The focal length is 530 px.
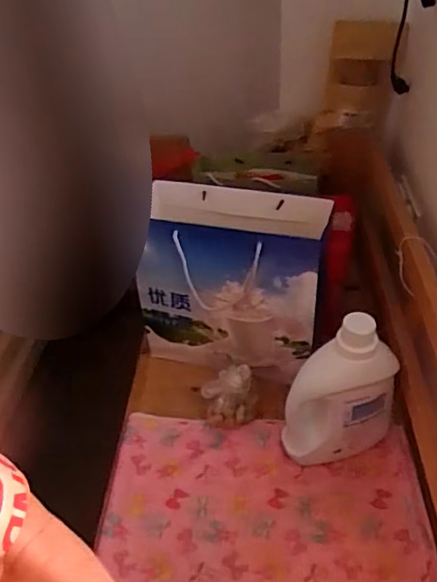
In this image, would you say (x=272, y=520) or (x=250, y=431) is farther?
(x=250, y=431)

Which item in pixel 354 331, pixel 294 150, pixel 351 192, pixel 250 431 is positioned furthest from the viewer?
pixel 294 150

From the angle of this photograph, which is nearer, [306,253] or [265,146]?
[306,253]

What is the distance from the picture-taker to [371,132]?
1.179 metres

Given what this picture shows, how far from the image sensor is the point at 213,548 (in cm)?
78.5

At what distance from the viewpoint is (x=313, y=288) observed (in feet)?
2.773

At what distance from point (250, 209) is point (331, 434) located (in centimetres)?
39.9

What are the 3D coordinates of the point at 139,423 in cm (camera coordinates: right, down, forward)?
(-13.9, 23.3, 94.7)

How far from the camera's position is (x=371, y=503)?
820 millimetres

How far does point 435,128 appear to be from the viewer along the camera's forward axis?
1.227m

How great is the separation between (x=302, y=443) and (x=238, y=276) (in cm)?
28.4

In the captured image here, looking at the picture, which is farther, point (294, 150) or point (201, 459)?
point (294, 150)

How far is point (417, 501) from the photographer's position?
2.680 feet

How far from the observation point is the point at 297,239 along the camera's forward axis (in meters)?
0.794

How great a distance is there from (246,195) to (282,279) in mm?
171

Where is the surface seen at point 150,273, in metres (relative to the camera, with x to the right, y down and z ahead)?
(-0.119, -0.031, 0.937)

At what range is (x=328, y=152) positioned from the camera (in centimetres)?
114.7

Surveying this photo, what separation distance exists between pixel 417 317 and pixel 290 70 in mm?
654

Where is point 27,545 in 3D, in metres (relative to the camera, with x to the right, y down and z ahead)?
(-0.124, 0.166, 0.355)

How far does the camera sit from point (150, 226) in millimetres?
871

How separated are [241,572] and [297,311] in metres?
0.394

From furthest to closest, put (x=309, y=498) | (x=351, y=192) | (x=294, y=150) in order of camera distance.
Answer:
(x=294, y=150) > (x=351, y=192) > (x=309, y=498)

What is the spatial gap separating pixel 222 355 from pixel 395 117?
2.179 feet
